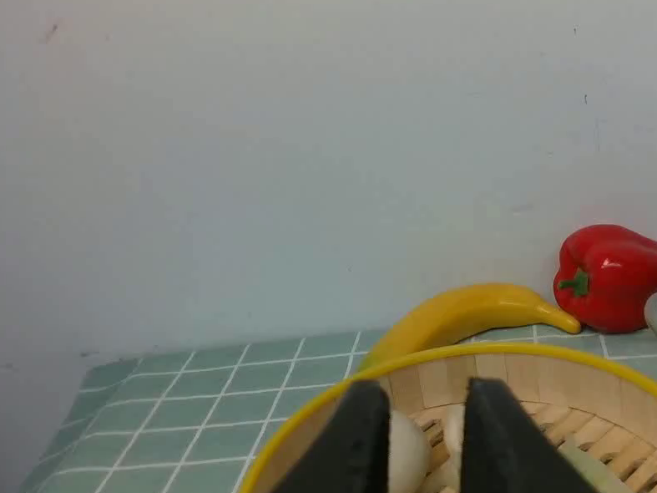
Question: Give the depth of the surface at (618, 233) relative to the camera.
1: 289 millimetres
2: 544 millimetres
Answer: 2

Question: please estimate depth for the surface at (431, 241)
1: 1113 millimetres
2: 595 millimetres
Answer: 2

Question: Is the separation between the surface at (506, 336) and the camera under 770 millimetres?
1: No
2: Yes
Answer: 2

